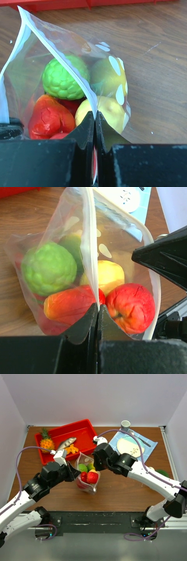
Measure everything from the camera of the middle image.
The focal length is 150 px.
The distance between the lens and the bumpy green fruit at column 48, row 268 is 20 cm.
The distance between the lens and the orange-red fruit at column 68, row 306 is 19 cm.
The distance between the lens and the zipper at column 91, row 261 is 12 cm.
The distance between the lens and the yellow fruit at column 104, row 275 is 22 cm.
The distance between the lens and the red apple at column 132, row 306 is 18 cm.
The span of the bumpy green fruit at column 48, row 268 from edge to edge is 8 cm.
